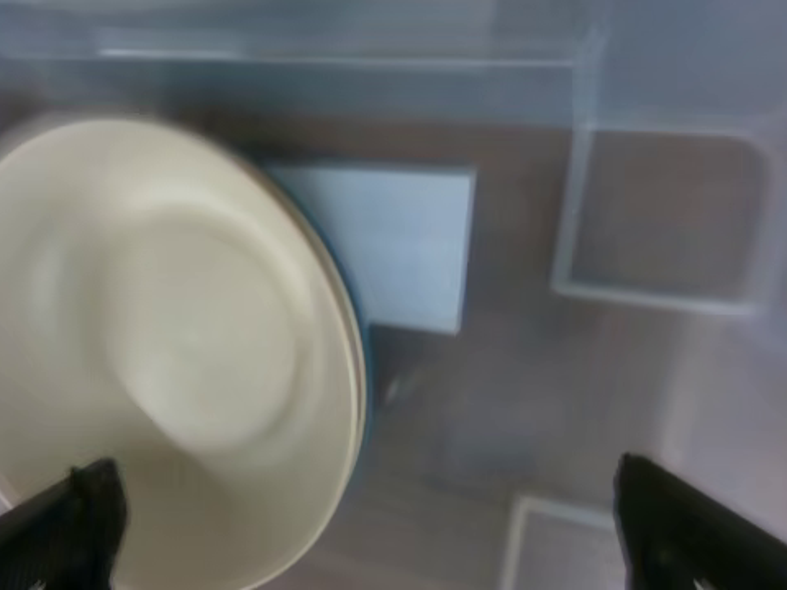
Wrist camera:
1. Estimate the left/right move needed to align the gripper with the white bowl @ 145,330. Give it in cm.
11.1 cm to the left or so.
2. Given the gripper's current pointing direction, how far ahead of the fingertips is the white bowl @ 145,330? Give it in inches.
6.7 in ahead.
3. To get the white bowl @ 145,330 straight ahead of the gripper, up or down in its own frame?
The gripper should go down.
